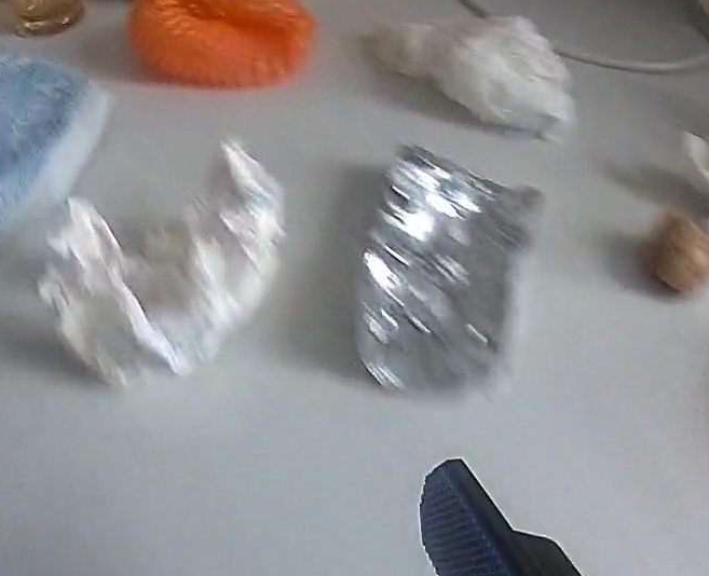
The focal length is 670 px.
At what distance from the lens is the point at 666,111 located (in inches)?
14.57

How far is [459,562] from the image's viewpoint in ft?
0.332

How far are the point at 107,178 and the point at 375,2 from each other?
231 millimetres

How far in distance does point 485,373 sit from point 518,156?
0.449 feet

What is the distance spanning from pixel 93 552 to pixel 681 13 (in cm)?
55.5

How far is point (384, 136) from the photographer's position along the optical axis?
1.066ft

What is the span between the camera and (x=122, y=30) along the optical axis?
38.2 centimetres

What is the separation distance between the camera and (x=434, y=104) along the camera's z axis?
347mm

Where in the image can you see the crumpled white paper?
(162, 274)

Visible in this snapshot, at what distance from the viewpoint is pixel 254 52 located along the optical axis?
0.336m

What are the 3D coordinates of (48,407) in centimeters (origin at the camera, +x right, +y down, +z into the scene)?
(-10.6, 4.3, 21.4)

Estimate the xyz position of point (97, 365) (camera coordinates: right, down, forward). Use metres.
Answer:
(-0.084, 0.026, 0.207)

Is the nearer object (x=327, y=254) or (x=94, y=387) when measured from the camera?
(x=94, y=387)

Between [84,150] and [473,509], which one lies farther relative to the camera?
[84,150]

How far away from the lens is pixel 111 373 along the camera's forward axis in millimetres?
210

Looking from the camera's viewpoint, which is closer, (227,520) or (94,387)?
(227,520)

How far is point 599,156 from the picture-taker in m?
0.331

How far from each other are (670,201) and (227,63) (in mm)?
242
